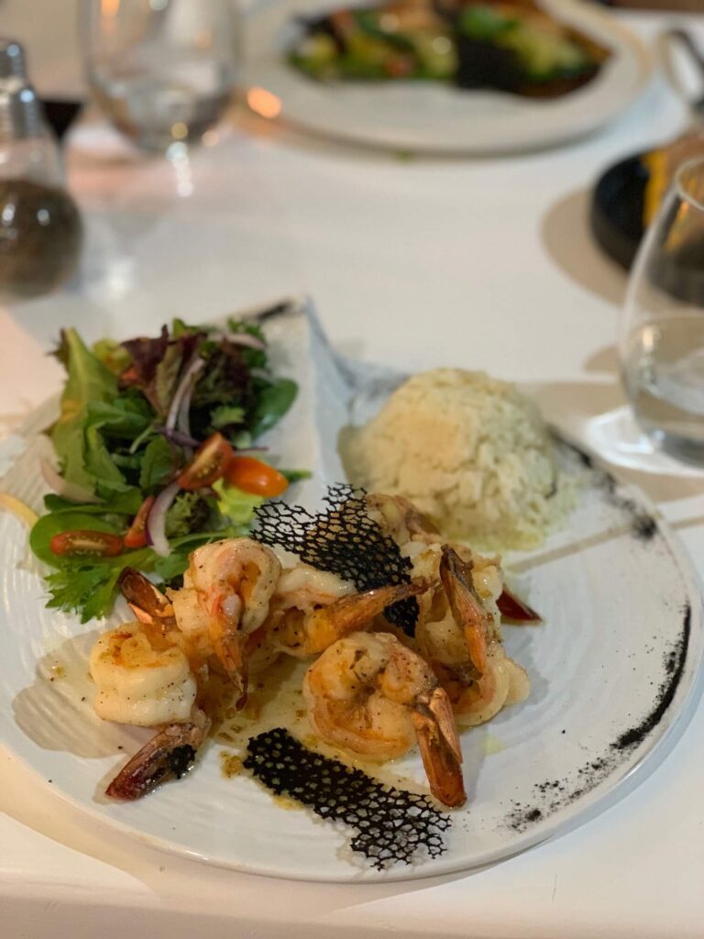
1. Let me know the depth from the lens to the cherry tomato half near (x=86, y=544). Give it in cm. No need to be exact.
52cm
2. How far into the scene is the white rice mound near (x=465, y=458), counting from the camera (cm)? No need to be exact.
57cm
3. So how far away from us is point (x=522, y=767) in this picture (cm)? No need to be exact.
46cm
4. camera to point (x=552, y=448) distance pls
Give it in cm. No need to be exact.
59cm
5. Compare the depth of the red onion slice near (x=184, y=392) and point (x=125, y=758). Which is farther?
the red onion slice near (x=184, y=392)
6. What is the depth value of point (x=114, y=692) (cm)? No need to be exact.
46cm
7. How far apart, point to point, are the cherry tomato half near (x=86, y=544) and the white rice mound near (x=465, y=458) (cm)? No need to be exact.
15cm
